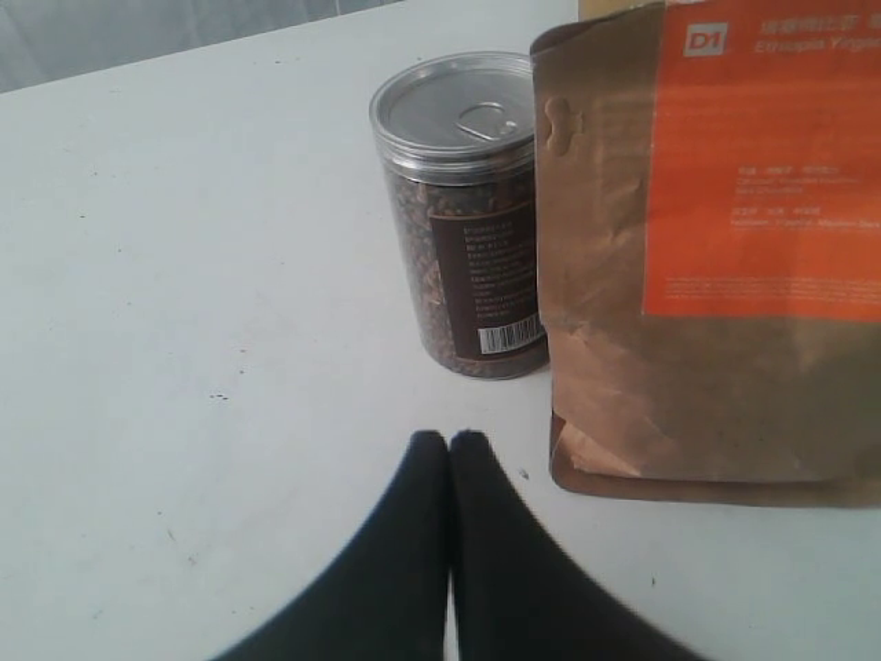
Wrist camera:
Input: How should I move, left or right, to get my gripper in line with the small kraft pouch at (x=702, y=249)?
Output: Right.
Input: distance from camera to the silver-topped can at (x=460, y=219) in millimeters?
Output: Approximately 243 millimeters.
Input: Using the camera on my hand, how far up or down is the small kraft pouch at (x=702, y=249) from where I point in millimeters?
Output: Up 18 millimeters.
